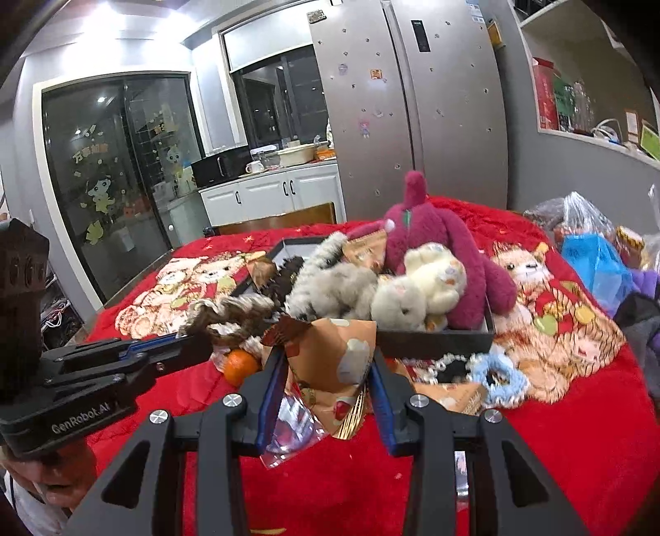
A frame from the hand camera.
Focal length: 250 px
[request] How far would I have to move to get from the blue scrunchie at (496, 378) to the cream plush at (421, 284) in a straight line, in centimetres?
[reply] ~11.7 cm.
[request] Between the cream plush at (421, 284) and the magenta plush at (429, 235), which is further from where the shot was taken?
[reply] The magenta plush.
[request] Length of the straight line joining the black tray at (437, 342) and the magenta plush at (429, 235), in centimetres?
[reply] ~12.0 cm.
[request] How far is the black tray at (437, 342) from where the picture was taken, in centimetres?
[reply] ~20.9 cm.
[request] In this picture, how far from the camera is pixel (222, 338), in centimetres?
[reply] ~15.5 cm.
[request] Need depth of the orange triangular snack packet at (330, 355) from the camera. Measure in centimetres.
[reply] ~9.1 cm.
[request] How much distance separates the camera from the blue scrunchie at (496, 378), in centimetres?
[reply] ~18.2 cm.
